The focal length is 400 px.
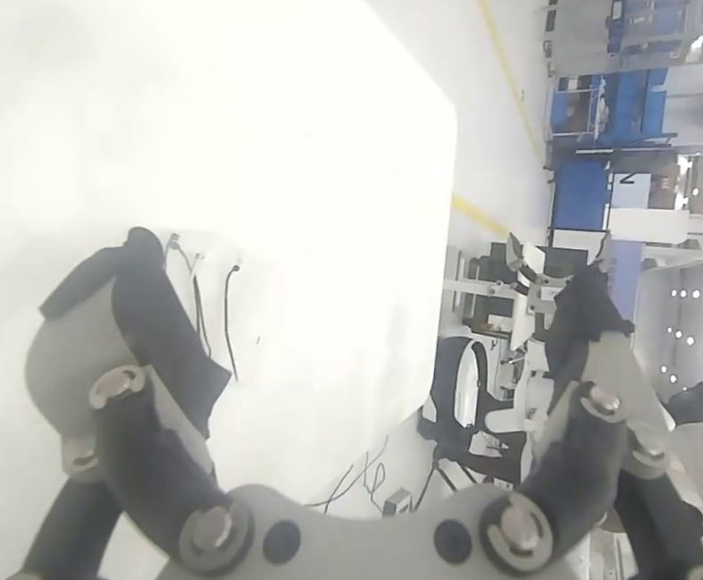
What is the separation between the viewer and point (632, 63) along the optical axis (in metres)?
4.39

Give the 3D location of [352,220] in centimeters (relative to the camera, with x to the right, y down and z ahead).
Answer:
(0.3, -9.1, 49.9)

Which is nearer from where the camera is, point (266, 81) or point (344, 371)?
point (266, 81)

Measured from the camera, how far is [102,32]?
0.773 feet

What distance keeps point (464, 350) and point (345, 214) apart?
2216 millimetres

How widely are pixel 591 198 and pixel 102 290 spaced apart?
7.08m

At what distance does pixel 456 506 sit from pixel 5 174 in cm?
26.0

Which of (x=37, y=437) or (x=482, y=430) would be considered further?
(x=482, y=430)

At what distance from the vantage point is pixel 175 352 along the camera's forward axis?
0.326 feet

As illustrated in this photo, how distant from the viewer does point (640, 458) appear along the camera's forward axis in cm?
7.9

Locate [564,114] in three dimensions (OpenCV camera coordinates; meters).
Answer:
(3.104, -2.548, 5.361)

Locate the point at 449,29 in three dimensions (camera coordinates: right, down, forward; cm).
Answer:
(60.2, -158.3, 225.2)

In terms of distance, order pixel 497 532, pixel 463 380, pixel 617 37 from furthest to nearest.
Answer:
pixel 617 37 > pixel 463 380 > pixel 497 532

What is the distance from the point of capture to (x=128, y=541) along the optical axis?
298 mm

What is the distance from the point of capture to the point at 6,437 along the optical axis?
9.23 inches

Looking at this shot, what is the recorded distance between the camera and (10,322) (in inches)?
8.89

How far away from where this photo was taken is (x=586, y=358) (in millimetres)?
94

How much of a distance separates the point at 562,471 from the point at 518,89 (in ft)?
15.46

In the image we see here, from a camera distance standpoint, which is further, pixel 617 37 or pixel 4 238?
pixel 617 37

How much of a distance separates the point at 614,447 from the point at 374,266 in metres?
0.49

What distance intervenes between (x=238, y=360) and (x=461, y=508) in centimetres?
32.7

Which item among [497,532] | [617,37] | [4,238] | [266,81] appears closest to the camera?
[497,532]

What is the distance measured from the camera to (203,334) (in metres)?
0.33
